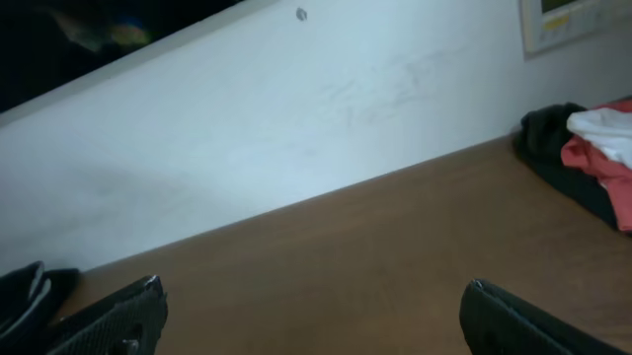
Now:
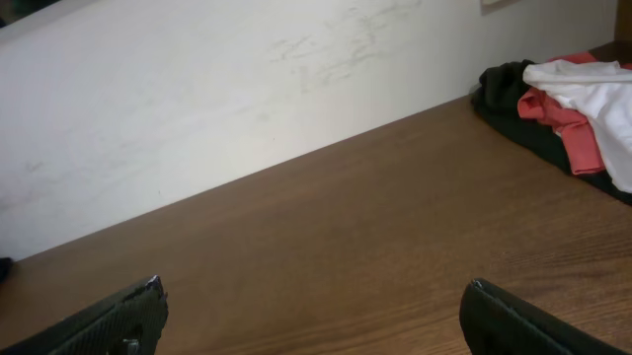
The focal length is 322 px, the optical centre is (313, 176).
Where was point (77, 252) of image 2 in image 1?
[136, 268]
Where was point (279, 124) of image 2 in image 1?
[324, 158]
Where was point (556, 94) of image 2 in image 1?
[602, 145]
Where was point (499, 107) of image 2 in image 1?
[541, 153]
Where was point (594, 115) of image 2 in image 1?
out of view
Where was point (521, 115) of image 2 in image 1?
[565, 163]
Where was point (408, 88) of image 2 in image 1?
[449, 127]
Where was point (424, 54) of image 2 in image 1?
[465, 97]
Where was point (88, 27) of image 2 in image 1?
[162, 71]
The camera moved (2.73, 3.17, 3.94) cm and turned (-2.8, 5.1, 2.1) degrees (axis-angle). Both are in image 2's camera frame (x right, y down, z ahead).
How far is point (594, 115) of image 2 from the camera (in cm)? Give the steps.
In image 1: out of view, so can't triangulate
Depth ~ 35.2 cm
